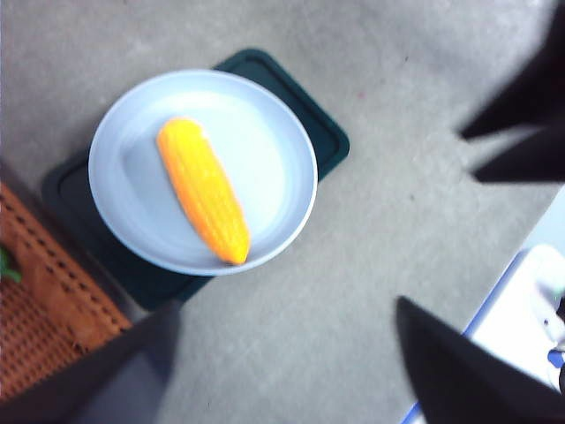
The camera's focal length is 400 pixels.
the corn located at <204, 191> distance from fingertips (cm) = 24.2
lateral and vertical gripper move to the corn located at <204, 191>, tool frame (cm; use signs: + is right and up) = (-7.5, -3.4)
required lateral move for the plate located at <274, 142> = left
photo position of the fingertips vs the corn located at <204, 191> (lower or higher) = lower
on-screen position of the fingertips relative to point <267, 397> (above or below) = above
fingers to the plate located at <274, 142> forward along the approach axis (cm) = 30.8
